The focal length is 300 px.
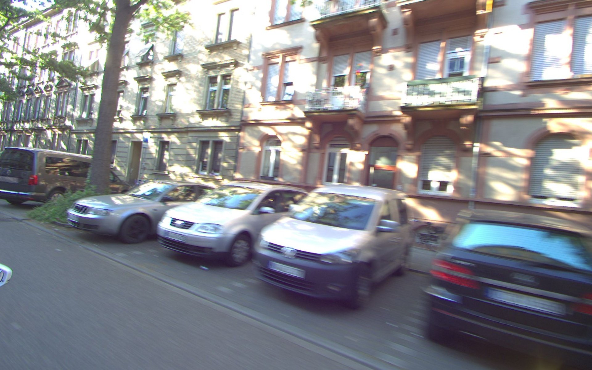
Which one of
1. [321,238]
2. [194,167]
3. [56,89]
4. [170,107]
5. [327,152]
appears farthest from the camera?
[56,89]

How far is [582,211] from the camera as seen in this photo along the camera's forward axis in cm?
842

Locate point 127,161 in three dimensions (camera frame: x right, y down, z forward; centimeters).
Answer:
(-1142, -204, 2051)

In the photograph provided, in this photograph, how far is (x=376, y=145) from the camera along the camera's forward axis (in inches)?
474

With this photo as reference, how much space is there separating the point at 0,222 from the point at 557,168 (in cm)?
1505

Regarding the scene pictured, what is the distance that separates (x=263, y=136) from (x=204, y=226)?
31.3 ft

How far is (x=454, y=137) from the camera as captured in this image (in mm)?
10454

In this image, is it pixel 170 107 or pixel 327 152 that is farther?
pixel 170 107

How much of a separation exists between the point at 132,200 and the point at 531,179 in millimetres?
11124

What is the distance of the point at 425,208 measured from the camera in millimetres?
10729

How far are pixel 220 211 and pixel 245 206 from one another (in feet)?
2.16

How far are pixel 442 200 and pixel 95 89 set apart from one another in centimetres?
2537

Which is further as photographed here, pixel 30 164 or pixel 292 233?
pixel 30 164

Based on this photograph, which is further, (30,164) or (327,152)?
(327,152)

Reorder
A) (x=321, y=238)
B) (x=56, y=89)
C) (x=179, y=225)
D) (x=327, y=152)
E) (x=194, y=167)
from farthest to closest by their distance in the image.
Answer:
(x=56, y=89)
(x=194, y=167)
(x=327, y=152)
(x=179, y=225)
(x=321, y=238)

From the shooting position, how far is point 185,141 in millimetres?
17598

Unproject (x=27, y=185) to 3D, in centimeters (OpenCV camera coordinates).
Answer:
(-817, -22, 920)

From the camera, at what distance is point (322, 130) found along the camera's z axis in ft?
42.8

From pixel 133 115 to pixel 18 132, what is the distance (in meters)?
20.2

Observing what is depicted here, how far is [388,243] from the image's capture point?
205 inches

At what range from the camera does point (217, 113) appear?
53.0 feet

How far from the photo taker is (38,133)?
28.5 m

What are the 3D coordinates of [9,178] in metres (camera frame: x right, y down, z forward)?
(-8.70, -0.43, 9.19)
